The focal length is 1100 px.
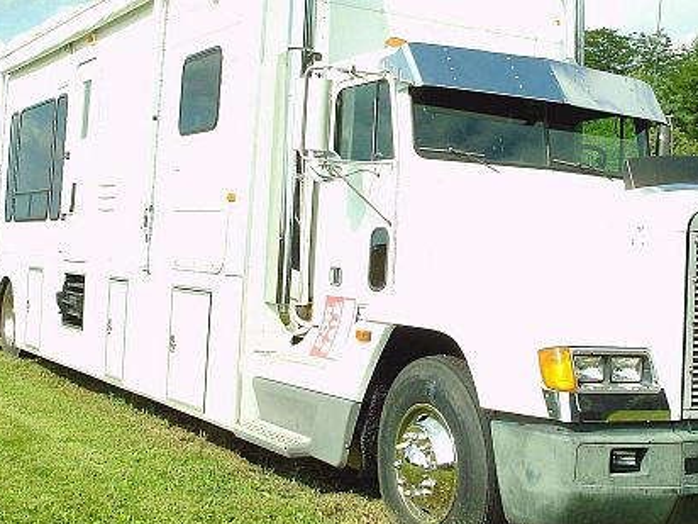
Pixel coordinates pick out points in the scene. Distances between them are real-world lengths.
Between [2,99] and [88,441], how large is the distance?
618cm

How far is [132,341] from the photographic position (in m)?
8.83

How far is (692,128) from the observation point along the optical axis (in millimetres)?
48802

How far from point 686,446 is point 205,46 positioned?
4.56 m

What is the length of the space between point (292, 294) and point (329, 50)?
1.62 meters

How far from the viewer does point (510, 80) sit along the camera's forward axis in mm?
6329

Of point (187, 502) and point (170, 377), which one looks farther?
point (170, 377)

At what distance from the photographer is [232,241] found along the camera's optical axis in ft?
24.1

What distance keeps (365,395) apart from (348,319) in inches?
18.7

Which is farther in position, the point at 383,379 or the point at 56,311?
the point at 56,311

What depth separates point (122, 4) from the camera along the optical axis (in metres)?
9.24

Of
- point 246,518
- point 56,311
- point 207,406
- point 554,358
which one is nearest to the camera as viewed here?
point 554,358

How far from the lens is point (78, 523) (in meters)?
5.95

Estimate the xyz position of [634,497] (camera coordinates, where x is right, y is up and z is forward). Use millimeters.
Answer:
(1267, -1044, 4879)

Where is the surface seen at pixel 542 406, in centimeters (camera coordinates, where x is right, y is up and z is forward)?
(86, -64, 487)

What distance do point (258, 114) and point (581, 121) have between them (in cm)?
211

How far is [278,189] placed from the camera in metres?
7.20

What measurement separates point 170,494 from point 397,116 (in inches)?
103

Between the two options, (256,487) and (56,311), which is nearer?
(256,487)

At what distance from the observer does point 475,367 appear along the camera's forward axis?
5.22 metres

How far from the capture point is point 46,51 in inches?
447

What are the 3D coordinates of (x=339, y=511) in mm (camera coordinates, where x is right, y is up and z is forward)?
(-53, -1442, 6435)

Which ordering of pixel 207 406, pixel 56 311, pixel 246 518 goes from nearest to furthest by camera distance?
pixel 246 518
pixel 207 406
pixel 56 311
